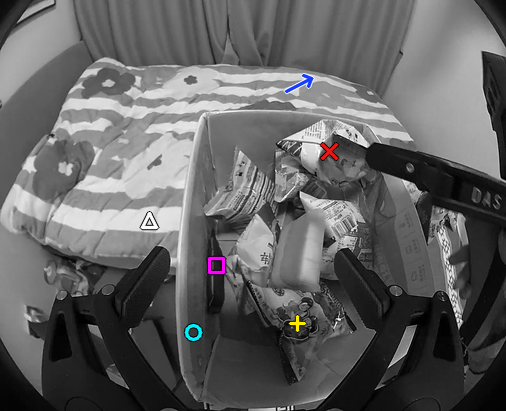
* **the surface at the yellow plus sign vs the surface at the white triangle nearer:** the surface at the yellow plus sign
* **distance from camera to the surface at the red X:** 0.201 metres
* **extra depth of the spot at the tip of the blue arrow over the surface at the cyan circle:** 0.847 metres
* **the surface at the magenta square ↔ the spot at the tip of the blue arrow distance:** 1.148 metres
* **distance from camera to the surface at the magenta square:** 0.214 metres
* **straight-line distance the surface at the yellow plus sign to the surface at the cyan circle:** 0.092 metres
